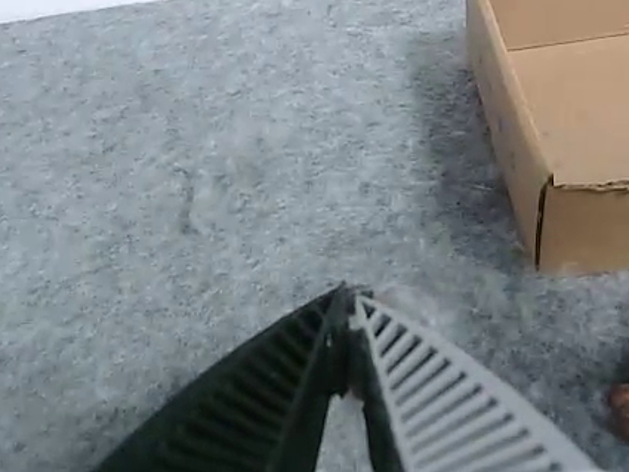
Question: Depth of the surface at x=579, y=281 from the viewer?
Answer: Roughly 23.4 cm.

Question: Depth of the surface at x=40, y=366 from the viewer?
Answer: Roughly 25.7 cm.

Question: Depth of the surface at x=611, y=79 from the viewer?
Answer: Roughly 30.5 cm.

Question: Depth of the surface at x=176, y=302 from the viewer?
Answer: Roughly 26.5 cm.

Question: Depth of the surface at x=461, y=296 from the viewer?
Answer: Roughly 24.0 cm.

Question: Depth of the surface at x=172, y=345 from the viewer?
Answer: Roughly 25.1 cm.

Question: distance camera the surface at x=490, y=324
Answer: Around 23.0 cm.

Question: Q: distance between the surface at x=611, y=79 and the surface at x=461, y=296?
Answer: 14.6 cm

